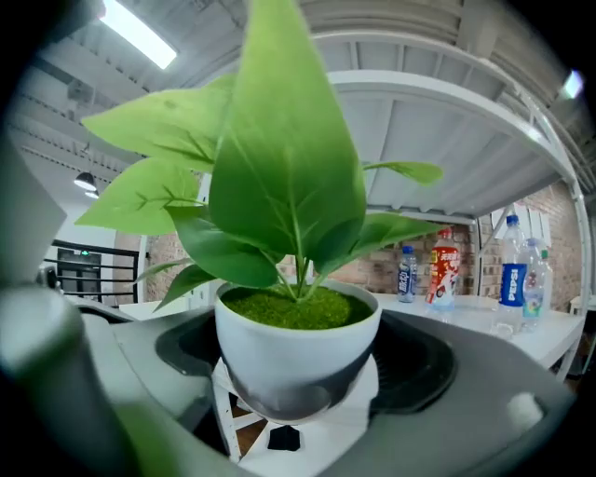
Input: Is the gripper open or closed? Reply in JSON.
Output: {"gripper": "partly open"}
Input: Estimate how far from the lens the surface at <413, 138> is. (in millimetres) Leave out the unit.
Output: 209
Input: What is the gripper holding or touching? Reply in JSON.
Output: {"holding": "potted plant"}
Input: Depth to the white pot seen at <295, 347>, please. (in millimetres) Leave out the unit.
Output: 42
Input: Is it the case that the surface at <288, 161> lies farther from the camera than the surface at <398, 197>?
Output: Nope
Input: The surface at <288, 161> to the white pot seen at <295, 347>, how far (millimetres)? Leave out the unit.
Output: 67
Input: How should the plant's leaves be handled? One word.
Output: Gently
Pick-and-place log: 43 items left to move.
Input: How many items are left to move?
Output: There are 43 items left to move.
